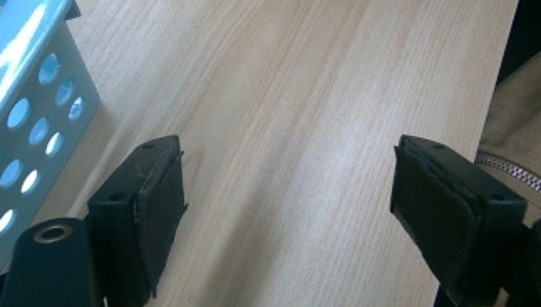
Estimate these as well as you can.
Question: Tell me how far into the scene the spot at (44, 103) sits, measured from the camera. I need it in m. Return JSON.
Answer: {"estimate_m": 0.108}

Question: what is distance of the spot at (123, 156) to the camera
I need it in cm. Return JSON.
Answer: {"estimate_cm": 15.3}

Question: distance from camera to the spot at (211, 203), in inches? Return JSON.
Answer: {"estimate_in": 6.1}

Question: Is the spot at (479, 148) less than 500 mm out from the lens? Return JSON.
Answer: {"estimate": true}

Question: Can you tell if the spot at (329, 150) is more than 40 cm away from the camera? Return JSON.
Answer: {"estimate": false}

